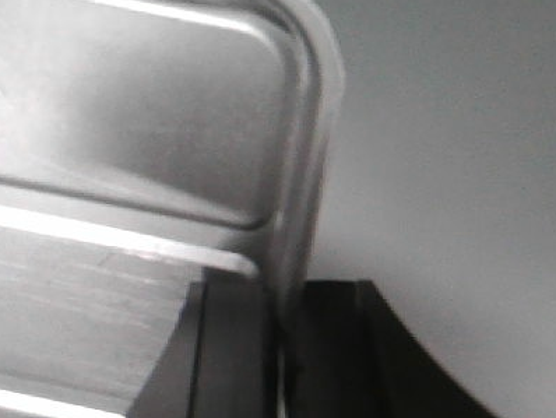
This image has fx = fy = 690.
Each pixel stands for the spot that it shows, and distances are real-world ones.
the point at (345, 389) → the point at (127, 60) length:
2.5in
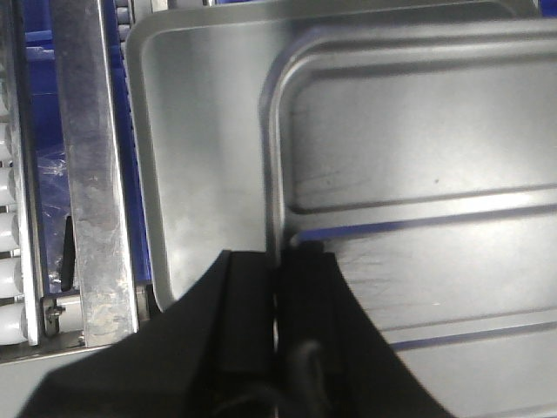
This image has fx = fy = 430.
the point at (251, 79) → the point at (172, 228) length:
5.2in
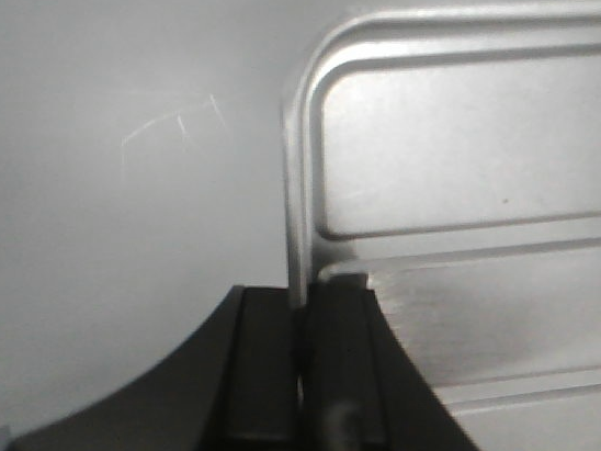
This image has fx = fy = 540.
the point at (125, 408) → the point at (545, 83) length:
4.5in
